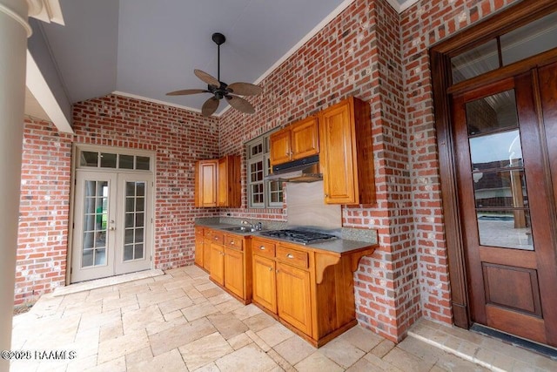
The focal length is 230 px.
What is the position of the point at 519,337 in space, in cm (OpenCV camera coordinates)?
(210, 132, 200)

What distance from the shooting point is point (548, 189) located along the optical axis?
1862 millimetres

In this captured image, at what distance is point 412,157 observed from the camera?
2.54 m

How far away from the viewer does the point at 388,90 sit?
8.03 feet

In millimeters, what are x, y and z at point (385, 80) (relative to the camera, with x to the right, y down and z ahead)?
(1137, -1114, 2432)

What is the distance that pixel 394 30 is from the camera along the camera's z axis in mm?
2623

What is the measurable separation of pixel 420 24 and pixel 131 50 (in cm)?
379

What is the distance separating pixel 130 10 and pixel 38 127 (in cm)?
281

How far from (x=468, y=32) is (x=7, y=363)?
4.03 meters

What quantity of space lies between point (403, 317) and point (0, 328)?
2.82 metres

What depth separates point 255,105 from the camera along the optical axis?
4398mm

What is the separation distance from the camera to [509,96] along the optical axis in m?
2.10

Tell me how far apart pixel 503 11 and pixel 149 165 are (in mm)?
5705

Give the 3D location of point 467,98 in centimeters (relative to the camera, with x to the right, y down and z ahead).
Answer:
(191, -88, 232)

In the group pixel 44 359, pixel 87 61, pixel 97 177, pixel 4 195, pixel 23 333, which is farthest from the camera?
pixel 97 177

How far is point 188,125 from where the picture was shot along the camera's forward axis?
5.41 m

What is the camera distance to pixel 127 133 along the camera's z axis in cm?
466

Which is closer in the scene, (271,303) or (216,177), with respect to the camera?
(271,303)

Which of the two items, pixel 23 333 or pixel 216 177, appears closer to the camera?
pixel 23 333

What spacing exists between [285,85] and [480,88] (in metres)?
2.42

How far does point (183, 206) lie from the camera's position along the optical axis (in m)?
5.21

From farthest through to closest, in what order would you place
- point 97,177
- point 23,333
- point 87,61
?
point 97,177, point 87,61, point 23,333

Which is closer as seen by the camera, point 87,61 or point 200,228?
point 87,61
